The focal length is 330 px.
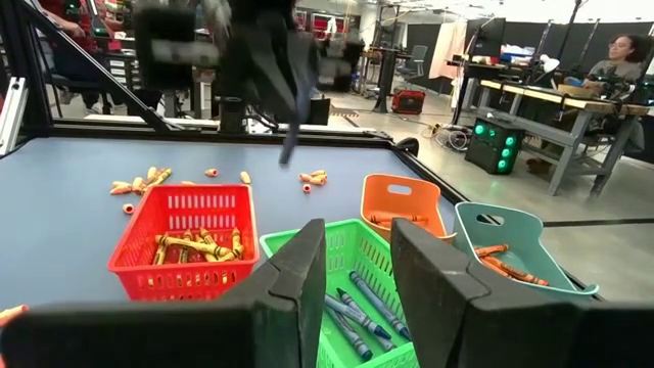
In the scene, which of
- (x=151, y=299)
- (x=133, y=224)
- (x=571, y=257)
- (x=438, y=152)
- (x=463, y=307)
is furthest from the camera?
(x=438, y=152)

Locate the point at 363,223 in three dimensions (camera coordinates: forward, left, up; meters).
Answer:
(0.345, -0.040, -0.040)

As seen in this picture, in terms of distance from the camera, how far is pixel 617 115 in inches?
123.58

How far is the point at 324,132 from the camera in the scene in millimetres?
821

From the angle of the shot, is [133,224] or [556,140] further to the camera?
[556,140]

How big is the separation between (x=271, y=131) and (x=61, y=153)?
0.40m

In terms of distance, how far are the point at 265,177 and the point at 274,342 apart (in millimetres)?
538

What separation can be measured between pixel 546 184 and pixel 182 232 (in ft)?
13.33

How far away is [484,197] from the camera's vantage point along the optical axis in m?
3.03

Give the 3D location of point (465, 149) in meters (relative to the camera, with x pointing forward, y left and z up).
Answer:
(4.348, -1.853, 0.461)

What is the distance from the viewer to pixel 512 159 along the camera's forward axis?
356.8 cm

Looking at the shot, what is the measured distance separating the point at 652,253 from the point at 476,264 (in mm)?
3356

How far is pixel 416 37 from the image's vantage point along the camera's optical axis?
4.81m

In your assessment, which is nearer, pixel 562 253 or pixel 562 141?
pixel 562 253

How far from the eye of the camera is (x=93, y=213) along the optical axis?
41.1 cm

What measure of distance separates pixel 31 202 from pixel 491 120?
3.89m

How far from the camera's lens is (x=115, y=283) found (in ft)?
1.01

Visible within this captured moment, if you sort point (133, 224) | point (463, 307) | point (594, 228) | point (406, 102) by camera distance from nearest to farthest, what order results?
point (463, 307) → point (133, 224) → point (594, 228) → point (406, 102)

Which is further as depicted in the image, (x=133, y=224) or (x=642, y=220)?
(x=642, y=220)

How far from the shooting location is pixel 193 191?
38.2cm

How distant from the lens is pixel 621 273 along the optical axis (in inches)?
83.66

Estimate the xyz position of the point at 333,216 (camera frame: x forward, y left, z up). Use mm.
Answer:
(472, -13, -44)

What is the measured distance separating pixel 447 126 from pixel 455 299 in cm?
488.9
